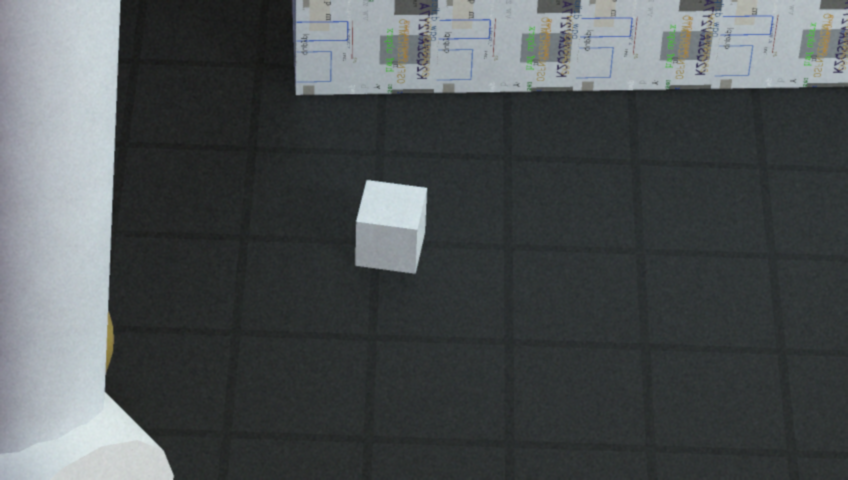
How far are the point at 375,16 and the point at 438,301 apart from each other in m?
0.130

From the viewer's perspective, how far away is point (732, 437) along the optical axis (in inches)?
41.94

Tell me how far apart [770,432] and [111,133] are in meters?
0.355

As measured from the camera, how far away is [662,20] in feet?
3.866

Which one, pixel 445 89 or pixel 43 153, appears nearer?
pixel 43 153

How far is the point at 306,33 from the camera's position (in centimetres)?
117.2

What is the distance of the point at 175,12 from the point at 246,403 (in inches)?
9.08

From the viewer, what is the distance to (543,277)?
1.123m

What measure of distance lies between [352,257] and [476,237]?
0.051m

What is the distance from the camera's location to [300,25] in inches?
46.01

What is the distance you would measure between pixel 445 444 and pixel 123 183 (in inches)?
7.41

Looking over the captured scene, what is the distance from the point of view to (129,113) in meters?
1.184

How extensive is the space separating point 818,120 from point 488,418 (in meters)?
0.222

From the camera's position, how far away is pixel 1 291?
82.1 cm

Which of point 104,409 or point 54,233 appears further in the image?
point 104,409

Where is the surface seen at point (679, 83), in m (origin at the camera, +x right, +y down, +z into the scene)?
(0.107, -0.066, 1.203)

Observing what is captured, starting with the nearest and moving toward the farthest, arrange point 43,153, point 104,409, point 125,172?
point 43,153 < point 104,409 < point 125,172

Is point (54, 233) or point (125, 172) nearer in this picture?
point (54, 233)

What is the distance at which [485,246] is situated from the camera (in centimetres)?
113.4

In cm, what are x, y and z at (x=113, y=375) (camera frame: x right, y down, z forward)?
(-11.7, 5.1, 107.8)

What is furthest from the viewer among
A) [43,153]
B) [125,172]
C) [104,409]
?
[125,172]

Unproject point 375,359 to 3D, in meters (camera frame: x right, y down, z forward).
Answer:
(-0.018, 0.045, 1.088)

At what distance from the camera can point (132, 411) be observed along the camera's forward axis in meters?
1.065
